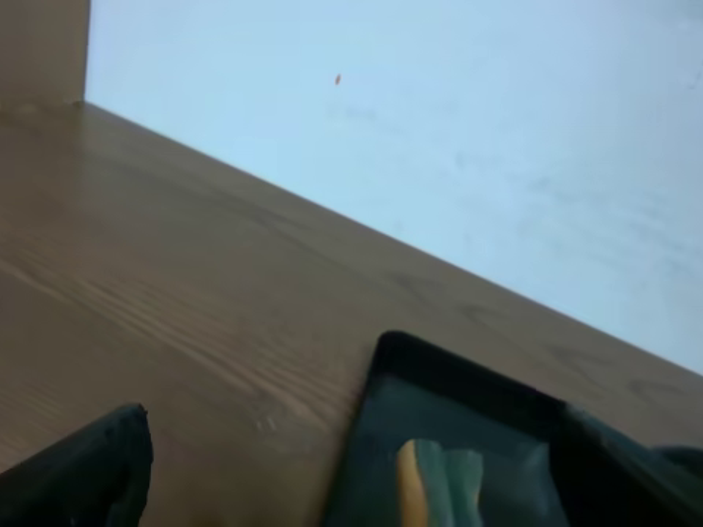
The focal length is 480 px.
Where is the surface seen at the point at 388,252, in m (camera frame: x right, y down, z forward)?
(0.047, -0.014, 0.604)

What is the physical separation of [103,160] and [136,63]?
0.172 meters

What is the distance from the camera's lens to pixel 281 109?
614 millimetres

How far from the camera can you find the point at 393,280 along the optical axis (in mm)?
550

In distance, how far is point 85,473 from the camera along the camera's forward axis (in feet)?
0.238

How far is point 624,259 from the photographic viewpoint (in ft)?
1.895

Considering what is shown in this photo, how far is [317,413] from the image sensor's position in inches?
13.66

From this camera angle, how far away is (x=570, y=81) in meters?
0.516

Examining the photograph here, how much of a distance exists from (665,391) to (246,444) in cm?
49.6

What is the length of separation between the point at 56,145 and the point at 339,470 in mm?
494

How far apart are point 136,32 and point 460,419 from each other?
2.027 feet

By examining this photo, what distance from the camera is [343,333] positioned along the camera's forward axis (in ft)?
1.432

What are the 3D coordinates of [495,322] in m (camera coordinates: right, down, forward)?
(0.166, 0.068, 0.546)

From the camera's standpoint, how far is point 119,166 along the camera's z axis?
561 millimetres

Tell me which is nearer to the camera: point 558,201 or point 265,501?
point 265,501

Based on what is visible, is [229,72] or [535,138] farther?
[229,72]

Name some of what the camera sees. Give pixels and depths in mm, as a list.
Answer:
- sponge (434, 483): 288 mm
- white wall (495, 161): 570 mm

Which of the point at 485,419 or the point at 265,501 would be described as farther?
the point at 485,419
